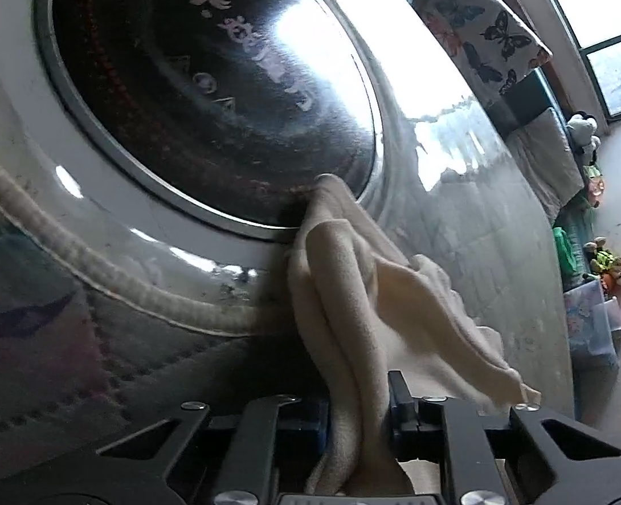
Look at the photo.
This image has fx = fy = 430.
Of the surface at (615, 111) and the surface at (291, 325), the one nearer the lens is the surface at (291, 325).
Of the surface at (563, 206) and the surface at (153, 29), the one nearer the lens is the surface at (153, 29).
